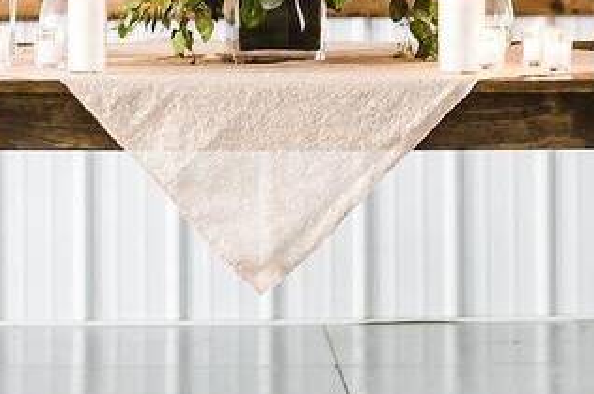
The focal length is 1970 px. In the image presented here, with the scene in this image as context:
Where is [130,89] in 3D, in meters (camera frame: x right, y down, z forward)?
(-0.24, -0.16, 2.82)

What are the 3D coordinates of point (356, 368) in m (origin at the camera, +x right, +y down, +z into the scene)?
(0.14, 0.40, 4.60)

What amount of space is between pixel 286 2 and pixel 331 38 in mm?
1844

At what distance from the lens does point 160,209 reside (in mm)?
5130

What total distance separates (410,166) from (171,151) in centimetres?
238

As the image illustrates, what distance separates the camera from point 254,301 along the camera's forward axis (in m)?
5.17

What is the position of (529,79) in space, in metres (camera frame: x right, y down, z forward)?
(0.34, -0.17, 2.85)

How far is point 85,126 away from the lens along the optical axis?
283cm

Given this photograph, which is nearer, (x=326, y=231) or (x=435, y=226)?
(x=326, y=231)

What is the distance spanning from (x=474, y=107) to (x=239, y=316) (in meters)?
2.40

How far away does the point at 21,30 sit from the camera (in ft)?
16.4

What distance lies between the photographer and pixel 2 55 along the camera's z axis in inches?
121

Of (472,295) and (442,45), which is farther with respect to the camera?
(472,295)

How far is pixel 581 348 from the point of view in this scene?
483cm

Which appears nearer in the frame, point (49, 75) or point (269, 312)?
point (49, 75)

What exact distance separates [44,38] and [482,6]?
27.2 inches

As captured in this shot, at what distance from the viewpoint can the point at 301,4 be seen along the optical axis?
333cm

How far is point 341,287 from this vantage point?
5.19m

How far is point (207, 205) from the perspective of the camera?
283cm

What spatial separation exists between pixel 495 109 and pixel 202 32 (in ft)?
1.89

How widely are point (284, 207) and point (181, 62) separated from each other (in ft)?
1.61
